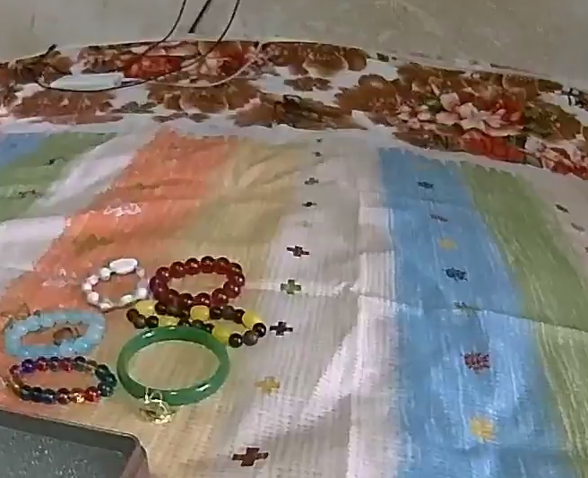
Is the spot at (395,182) nearer than 88 cm to the camera or not? (Y/N)
Y
Could you tell me how far apart the spot at (288,169) and the spot at (23,6) really are? In centimetres, please.
88.5 cm
What's the range from the camera to the spot at (361,371)? In centimetres, please.
35.3 cm
I want to know how far the spot at (288,169) is from the camera. In centimetres, please.
68.0 cm
Q: distance between the spot at (361,371) and the spot at (204,67)? In centimetres, please.
86.6 cm
Can you estimate how far the spot at (295,177) is from the spot at (395,182)? In centimetres, please.
12.6 cm
Which sits in front relative to the camera, the spot at (488,52) or the spot at (295,177)?
the spot at (295,177)
